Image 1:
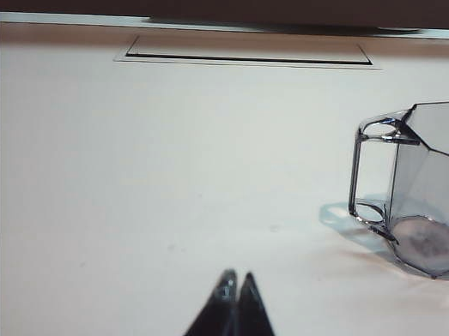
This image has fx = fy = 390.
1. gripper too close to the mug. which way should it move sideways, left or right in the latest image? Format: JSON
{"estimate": "left"}
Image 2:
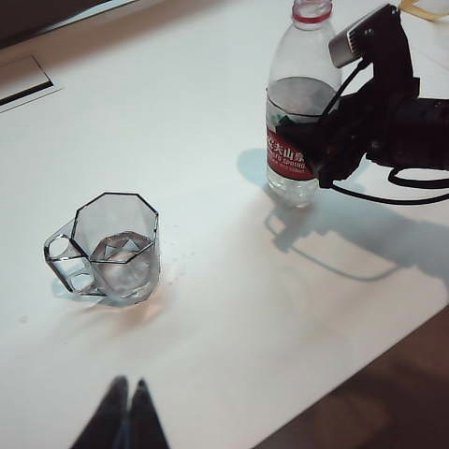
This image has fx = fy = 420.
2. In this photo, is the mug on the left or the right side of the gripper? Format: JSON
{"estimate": "left"}
